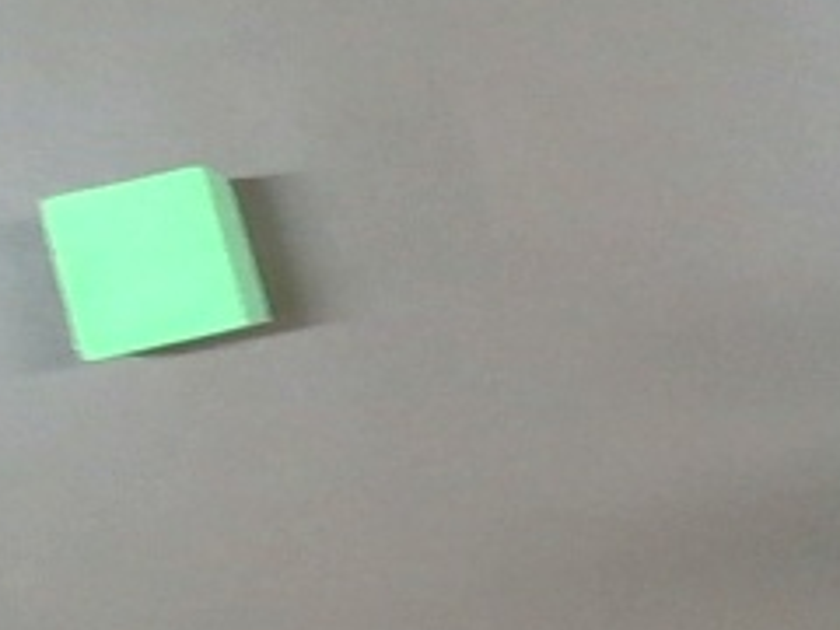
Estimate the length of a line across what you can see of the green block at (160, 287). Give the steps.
Actual size ≈ 6.0 cm
Edges: (137, 180), (174, 348)
Size in pixels = √((174 − 137)² + (348 − 180)²) = 172 px
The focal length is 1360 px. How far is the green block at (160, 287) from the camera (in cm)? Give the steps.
Depth = focal length × actual size / size in pixels = 1360 × 6.0 / 172 = 47.4 cm
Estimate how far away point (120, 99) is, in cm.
53.2
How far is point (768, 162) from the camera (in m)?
0.534
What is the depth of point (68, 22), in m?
0.529
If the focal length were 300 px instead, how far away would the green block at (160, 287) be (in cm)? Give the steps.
Depth = focal length × actual size / size in pixels = 300 × 6.0 / 172 = 10.5 cm
